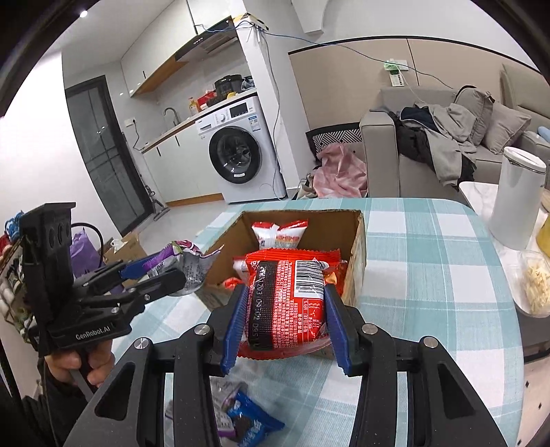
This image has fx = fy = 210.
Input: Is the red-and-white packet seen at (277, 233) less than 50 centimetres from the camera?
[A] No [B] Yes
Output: [B]
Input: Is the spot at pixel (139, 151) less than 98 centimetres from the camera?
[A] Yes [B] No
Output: [B]
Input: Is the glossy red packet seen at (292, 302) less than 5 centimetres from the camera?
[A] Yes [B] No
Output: [B]
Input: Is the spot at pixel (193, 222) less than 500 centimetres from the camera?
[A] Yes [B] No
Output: [A]
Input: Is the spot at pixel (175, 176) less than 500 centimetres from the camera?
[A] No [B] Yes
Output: [B]
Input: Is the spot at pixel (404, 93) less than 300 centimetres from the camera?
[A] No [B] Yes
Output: [B]
